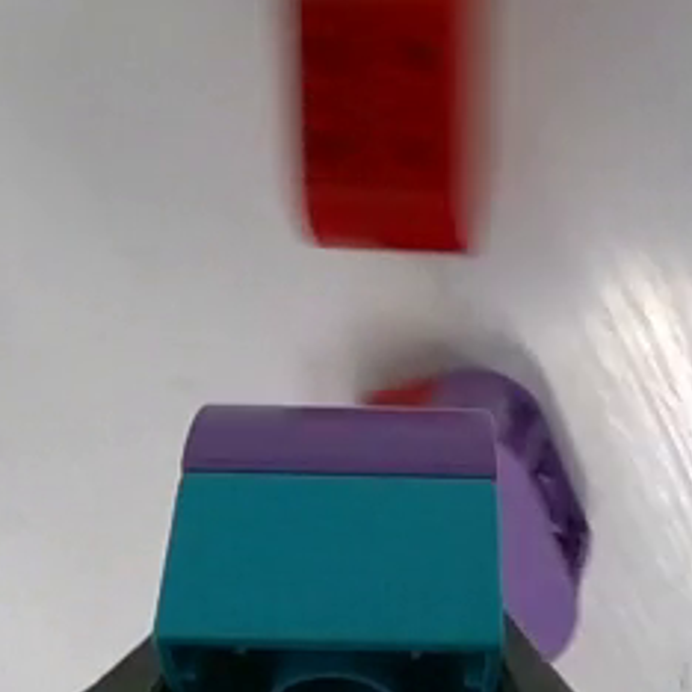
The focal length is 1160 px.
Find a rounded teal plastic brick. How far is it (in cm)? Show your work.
Pixel: (326, 631)
Edge pixels: (163, 663), (497, 670)
Span in the image = sqrt((497 - 163)^2 + (670 - 663)^2) = 334 px
Physical span: about 3.1 cm
Distance from the camera = focal length * physical span / span in the image = 1160 * 3.1 / 334 = 10.8 cm
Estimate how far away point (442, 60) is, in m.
0.22
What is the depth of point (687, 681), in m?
0.29
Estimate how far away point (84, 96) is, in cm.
27.1
